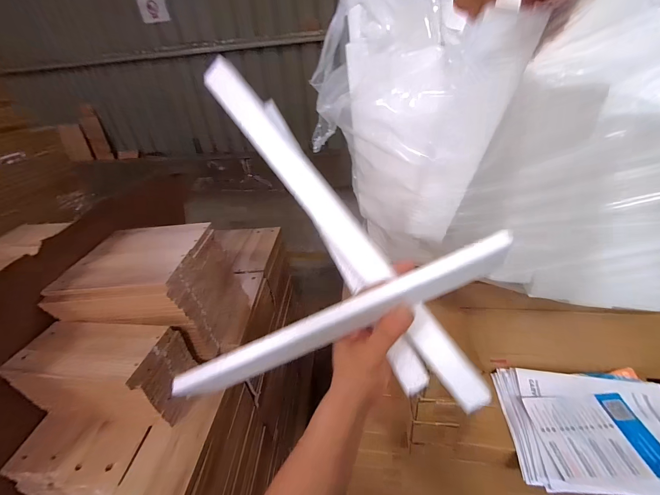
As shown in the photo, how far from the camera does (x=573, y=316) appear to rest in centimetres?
65.3

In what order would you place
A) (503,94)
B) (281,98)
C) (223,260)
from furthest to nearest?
(223,260)
(281,98)
(503,94)

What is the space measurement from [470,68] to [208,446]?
763 millimetres

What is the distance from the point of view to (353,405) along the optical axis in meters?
0.26

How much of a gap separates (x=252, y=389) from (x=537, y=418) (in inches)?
28.79

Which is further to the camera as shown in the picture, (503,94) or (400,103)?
(400,103)

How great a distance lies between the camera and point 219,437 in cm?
66.2

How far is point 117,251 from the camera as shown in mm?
792

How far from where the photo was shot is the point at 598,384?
65.2cm

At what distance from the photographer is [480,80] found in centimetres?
24.1

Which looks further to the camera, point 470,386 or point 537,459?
point 537,459

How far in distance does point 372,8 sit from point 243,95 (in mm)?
168

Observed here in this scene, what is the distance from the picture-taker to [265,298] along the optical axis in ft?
3.38

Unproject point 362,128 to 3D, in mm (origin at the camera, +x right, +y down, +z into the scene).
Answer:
(35, -126, 307)

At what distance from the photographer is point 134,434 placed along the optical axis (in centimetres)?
61.3

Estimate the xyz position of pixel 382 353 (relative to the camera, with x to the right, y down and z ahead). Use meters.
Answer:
(0.043, 0.086, 0.236)

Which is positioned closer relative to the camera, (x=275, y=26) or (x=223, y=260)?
(x=275, y=26)

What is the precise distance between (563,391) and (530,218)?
0.56 metres

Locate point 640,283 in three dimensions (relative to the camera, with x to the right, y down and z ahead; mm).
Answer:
(345, 40, 322)

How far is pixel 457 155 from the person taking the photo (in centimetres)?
27.8

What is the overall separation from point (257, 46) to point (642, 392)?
1149 millimetres

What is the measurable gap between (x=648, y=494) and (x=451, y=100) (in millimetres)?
750

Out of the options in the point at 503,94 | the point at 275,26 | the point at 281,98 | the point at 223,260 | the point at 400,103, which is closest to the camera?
the point at 503,94
